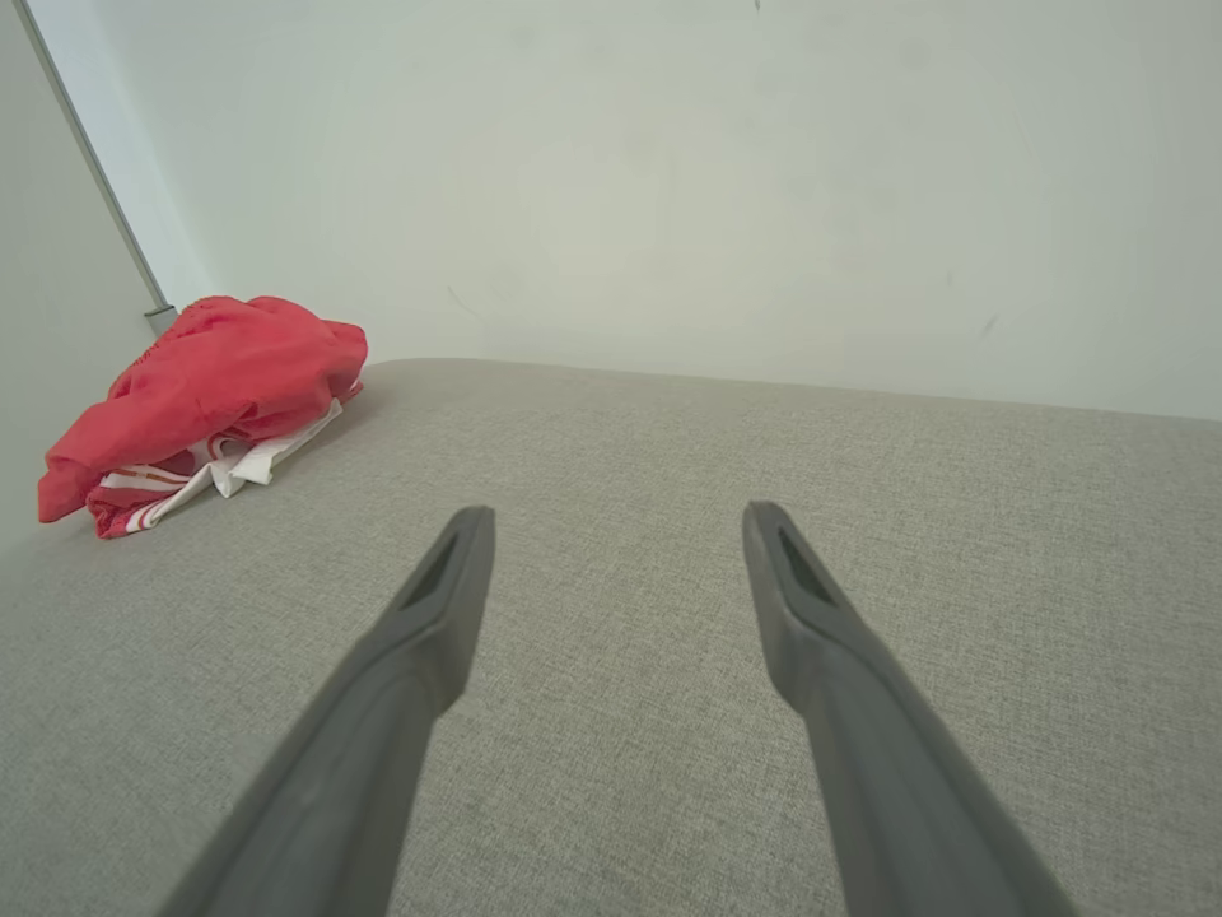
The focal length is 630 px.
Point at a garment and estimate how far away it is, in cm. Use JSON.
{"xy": [209, 394], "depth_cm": 38.0}
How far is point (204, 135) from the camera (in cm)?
86.6
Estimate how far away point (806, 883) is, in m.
0.16
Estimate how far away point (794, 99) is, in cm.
49.6
